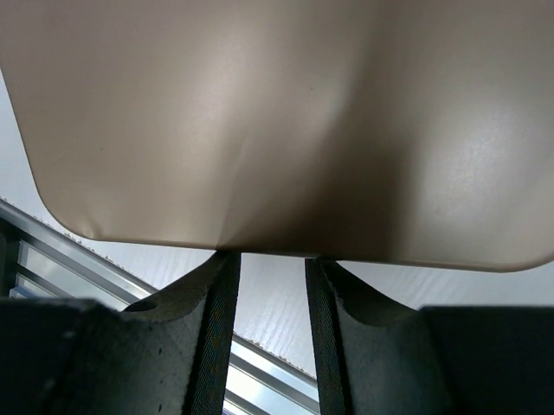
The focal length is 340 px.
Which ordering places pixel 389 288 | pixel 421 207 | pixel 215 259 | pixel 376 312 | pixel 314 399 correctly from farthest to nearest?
pixel 314 399, pixel 389 288, pixel 215 259, pixel 421 207, pixel 376 312

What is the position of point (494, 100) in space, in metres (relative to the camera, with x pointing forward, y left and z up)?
(0.084, -0.054, 0.027)

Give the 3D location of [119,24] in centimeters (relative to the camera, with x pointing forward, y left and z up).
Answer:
(10.2, 4.8, 5.6)

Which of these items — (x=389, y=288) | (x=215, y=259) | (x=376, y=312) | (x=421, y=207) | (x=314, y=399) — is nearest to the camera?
(x=376, y=312)

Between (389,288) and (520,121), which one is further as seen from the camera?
(389,288)

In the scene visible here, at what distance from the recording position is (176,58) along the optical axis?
0.101 meters

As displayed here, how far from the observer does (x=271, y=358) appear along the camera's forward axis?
20.6 cm

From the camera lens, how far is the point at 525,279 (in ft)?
0.498

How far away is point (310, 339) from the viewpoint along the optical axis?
0.195 meters

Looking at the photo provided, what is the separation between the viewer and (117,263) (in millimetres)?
220

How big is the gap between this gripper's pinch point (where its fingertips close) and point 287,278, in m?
0.044

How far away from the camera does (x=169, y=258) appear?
0.206 metres

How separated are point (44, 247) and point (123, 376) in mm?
236

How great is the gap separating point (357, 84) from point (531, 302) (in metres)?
0.138

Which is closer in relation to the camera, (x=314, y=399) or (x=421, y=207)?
(x=421, y=207)

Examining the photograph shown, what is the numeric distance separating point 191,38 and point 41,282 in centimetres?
23.5

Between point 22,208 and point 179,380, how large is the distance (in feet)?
0.759

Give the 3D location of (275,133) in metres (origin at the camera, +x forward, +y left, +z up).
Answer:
(0.099, 0.001, 0.021)

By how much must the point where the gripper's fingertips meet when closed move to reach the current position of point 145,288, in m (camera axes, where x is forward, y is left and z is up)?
(0.070, 0.083, -0.035)

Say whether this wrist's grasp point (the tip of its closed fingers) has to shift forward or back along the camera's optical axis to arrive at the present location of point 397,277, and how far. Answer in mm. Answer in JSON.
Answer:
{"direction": "forward", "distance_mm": 19}

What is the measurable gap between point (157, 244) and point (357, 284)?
0.238 ft

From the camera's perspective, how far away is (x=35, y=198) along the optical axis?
225 mm

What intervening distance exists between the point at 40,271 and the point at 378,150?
257 mm

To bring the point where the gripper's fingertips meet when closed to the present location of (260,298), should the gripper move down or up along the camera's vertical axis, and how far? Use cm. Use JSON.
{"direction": "down", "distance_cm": 3.5}

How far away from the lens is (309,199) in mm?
103

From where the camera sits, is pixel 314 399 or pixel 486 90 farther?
pixel 314 399

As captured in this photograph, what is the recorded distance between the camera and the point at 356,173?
97 millimetres
